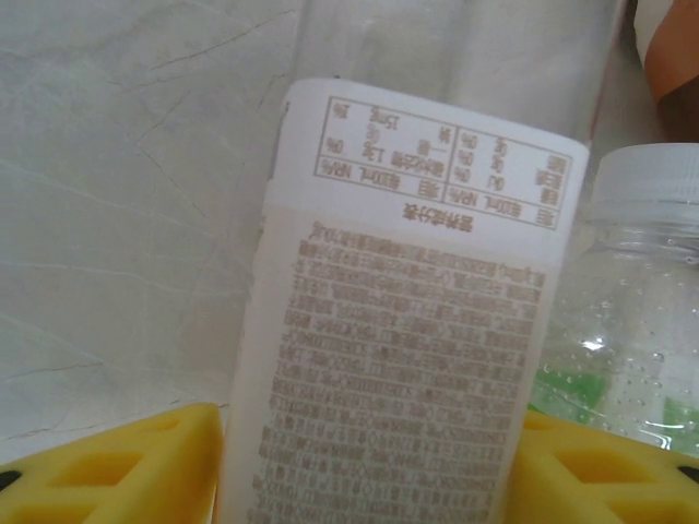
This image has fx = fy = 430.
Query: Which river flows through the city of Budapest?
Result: The Danube
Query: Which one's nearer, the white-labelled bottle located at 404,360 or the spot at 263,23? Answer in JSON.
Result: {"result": "white-labelled bottle located at 404,360"}
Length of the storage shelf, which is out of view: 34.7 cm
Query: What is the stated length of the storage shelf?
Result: The stated length of the storage shelf is 34.7 cm.
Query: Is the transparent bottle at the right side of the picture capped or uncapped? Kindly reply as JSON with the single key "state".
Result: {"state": "capped"}
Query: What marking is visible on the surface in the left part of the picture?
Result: The surface is marked with thin, irregular vein-like lines.
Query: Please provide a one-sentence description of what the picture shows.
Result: A clear container bearing a white label with upside-down Chinese text and a nutrition table lies between two yellow gripper fingers on a pale grey surface, with a white-capped transparent bottle to its right.
